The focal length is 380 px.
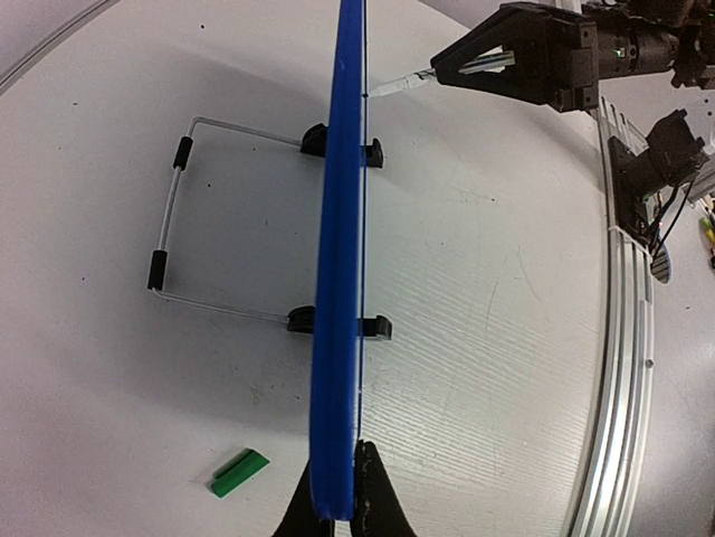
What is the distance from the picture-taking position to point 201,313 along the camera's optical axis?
250 mm

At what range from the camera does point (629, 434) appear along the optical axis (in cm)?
30.6

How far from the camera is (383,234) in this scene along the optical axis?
31.8 cm

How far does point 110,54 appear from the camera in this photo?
1.014 feet

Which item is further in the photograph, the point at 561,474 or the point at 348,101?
the point at 561,474

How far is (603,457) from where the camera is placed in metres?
0.290

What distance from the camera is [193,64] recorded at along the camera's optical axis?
0.332 metres

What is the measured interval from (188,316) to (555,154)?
481 millimetres

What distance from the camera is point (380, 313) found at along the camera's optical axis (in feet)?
0.953

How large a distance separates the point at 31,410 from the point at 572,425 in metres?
0.457

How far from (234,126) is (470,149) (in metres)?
0.251

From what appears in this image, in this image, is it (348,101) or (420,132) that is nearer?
(348,101)

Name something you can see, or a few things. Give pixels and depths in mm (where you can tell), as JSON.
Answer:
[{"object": "wire stand", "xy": [168, 213]}, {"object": "whiteboard", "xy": [340, 280], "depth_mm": 55}, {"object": "marker", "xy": [400, 83], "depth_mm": 243}]

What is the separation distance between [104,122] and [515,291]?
41.5 centimetres

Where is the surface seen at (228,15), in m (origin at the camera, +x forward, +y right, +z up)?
(0.376, -0.143, 0.296)

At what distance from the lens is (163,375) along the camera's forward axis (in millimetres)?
227

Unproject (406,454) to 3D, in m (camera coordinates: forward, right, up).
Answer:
(0.253, 0.043, -0.142)

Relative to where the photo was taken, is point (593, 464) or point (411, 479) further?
point (593, 464)
